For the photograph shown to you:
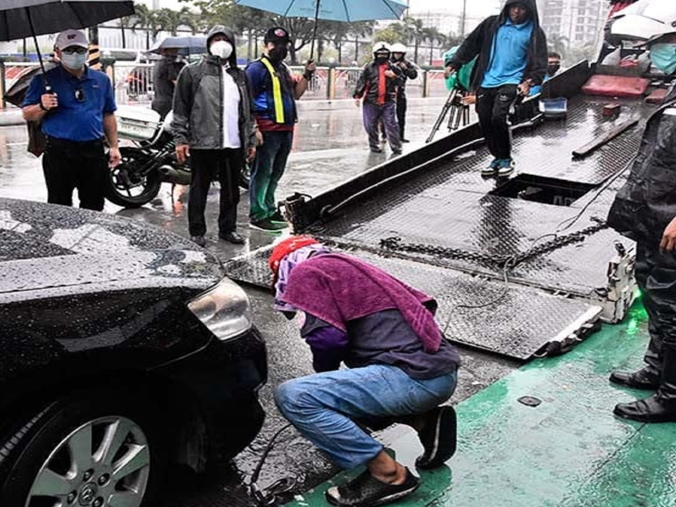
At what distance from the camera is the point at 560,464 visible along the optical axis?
11.0ft

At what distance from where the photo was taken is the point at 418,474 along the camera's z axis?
3240 mm

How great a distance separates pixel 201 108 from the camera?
6.04 meters

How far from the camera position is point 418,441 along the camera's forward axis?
11.5ft

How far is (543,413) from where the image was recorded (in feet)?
12.4

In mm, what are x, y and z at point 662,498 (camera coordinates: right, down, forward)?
(1224, 925, 3120)

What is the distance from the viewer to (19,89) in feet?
19.4

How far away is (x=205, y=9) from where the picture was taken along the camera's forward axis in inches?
1546

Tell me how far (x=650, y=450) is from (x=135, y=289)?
2.28 meters

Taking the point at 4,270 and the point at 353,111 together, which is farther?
the point at 353,111

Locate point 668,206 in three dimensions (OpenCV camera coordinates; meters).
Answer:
(1.40, -0.20, 3.49)

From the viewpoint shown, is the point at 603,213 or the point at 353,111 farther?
the point at 353,111

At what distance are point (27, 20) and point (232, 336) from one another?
3568 mm

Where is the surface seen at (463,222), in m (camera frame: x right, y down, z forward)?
(0.97, -0.24, 6.32)

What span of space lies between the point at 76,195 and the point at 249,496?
5.67 m

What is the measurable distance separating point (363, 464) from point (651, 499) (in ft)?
3.63

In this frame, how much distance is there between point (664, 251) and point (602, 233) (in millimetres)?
2585

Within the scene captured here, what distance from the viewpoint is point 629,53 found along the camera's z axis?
388 inches

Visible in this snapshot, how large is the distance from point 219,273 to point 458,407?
1.46m

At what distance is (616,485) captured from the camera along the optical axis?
3194 millimetres

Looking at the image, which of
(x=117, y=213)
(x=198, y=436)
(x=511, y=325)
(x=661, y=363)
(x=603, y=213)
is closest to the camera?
(x=198, y=436)

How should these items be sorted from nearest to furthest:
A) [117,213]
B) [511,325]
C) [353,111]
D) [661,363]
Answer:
[661,363]
[511,325]
[117,213]
[353,111]

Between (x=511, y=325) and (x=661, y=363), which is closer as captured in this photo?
(x=661, y=363)
